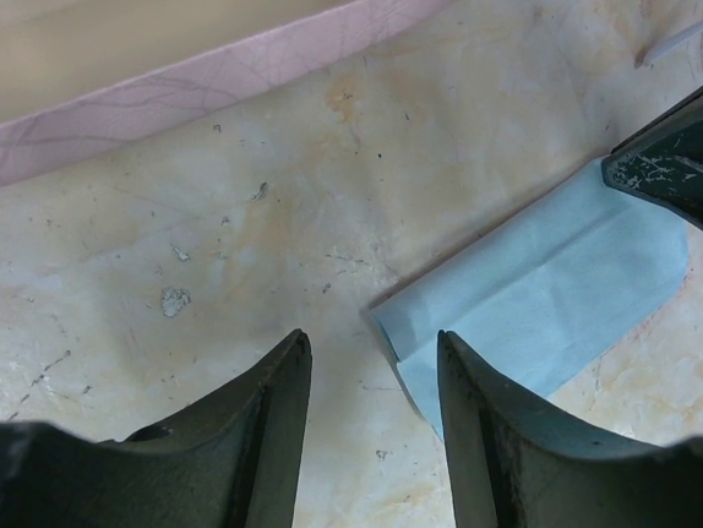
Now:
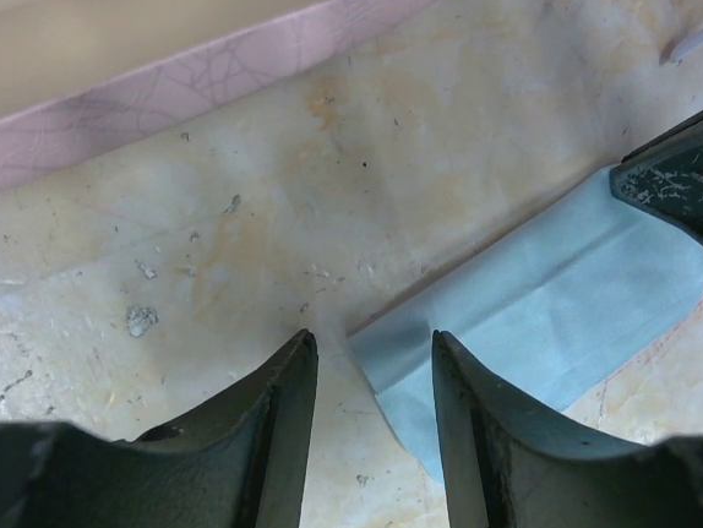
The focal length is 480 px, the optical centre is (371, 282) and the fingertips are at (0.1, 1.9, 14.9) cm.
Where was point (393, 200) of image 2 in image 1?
[406, 188]
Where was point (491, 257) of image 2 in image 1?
[496, 239]
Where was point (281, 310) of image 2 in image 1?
[305, 291]
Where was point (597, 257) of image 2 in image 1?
[592, 240]
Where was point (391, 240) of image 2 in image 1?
[404, 225]
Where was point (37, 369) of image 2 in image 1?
[75, 349]
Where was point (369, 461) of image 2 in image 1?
[387, 436]
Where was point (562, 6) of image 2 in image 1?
[549, 16]
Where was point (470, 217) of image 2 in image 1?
[474, 204]
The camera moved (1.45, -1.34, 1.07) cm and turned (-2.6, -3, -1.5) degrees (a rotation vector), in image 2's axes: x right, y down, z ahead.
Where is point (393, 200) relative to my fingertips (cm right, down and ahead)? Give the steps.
In image 1: (406, 188)
Lens distortion: small
Corrected for the turn = (406, 188) rotated by (2.6, 3, 1.5) degrees = (435, 166)
Disparity in x = 435 − 393 = 42 px
Pixels from centre = 435 − 371 = 64 px
Depth = (focal length × move right − pixels from centre × move ahead) ÷ disparity = (480 × 1.45 − 64 × 1.07) ÷ 42 = (696 − 68.48) ÷ 42 = 627.52 ÷ 42 = 14.9 cm
Right of the camera = (x − centre x) × depth ÷ focal length = (393 − 371) × 14.9 ÷ 480 = 0.7 cm
Down from the camera = (y − centre y) × depth ÷ focal length = (200 − 282) × 14.9 ÷ 480 = -2.5 cm
From the fingertips = (right, down, depth) − fingertips = (0.7, -2.5, 14.9) − (0.1, 1.9, 14.9) = (0.6, -4.4, 0.0) cm
If I closed now, would that point be between the fingertips? no
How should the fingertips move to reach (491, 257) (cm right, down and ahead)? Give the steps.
In image 1: (496, 239)
Lens distortion: small
Corrected for the turn = (496, 239) rotated by (2.6, 3, 1.5) degrees = (525, 220)
Disparity in y = 220 − 257 = -37 px
Pixels from centre = 220 − 282 = -62 px
Depth = (focal length × move down − pixels from centre × move ahead) ÷ disparity = (480 × (-1.34) − (-62) × 1.07) ÷ (-37) = (-643.2 − (-66.34)) ÷ (-37) = -576.86 ÷ (-37) = 15.6 cm
Right of the camera = (x − centre x) × depth ÷ focal length = (491 − 371) × 15.6 ÷ 480 = 3.9 cm
Down from the camera = (y − centre y) × depth ÷ focal length = (257 − 282) × 15.6 ÷ 480 = -0.8 cm
From the fingertips = (right, down, depth) − fingertips = (3.9, -0.8, 15.6) − (0.1, 1.9, 14.9) = (3.8, -2.7, 0.7) cm
If I closed now, would that point be between the fingertips? no
